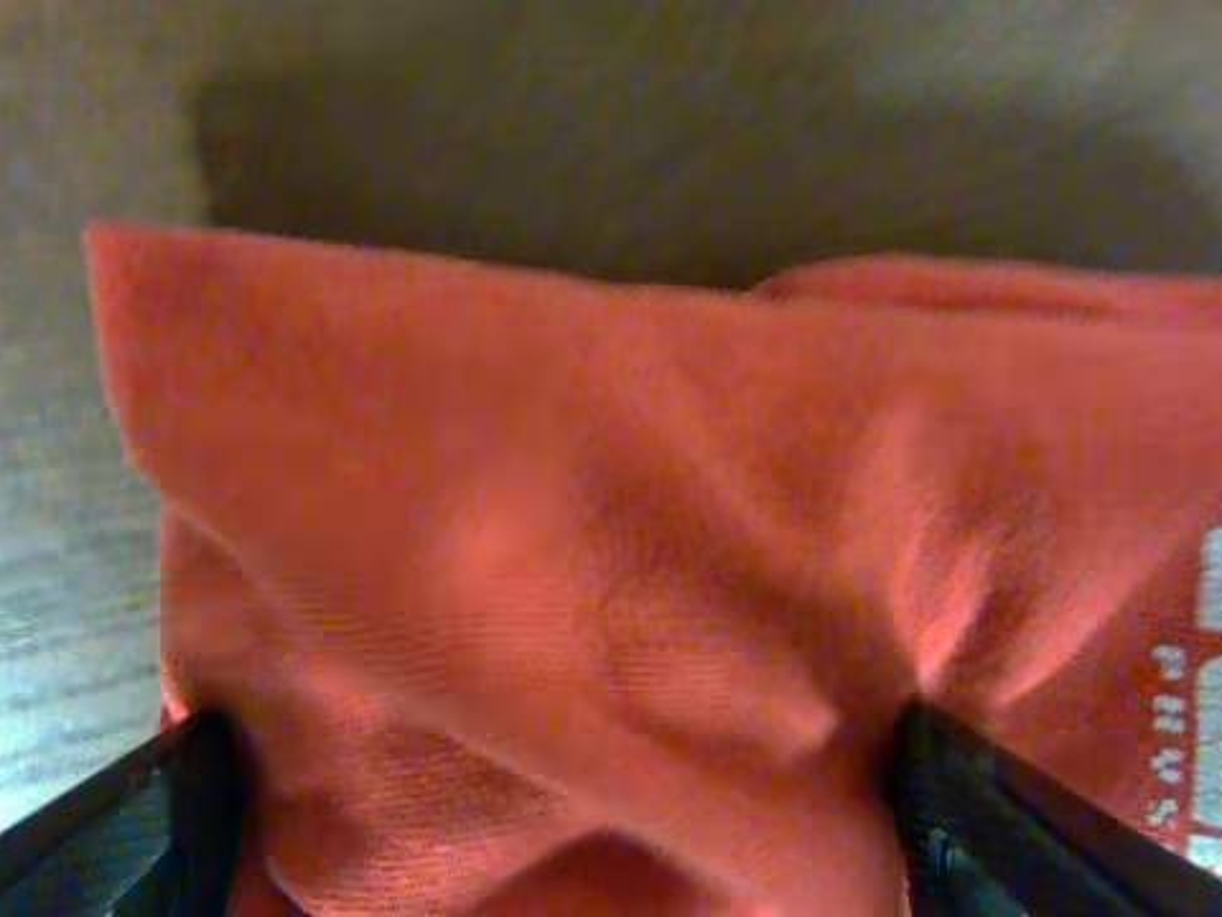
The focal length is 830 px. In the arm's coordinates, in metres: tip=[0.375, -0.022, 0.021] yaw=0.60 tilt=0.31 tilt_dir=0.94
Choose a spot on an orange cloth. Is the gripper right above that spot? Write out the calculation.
Orange cloth: pixel (594, 510)
Going straight down, the gripper lands at: (563, 752)
Error right in the image ≈ 0.005 m
Error up in the image ≈ 0.028 m
Image right, in the arm's axes = (cos(yaw), sin(yaw)) = (cos(0.60), sin(0.60)) = (0.825, 0.565)
Image up, in the arm's axes = (-sin(yaw), cos(yaw)) = (-0.565, 0.825)
Move = error right × image right + error up × image up = 0.005 × (0.825, 0.565) + 0.028 × (-0.565, 0.825) = (-0.012, 0.026) m
Target = tip + move = (0.375, -0.022) + (-0.012, 0.026) = (0.363, 0.004) m
Length of the move = √((-0.012)² + 0.026²) = 0.029 m
Lined up (within 0.02 m)? 0.029 ≥ 0.02, so no
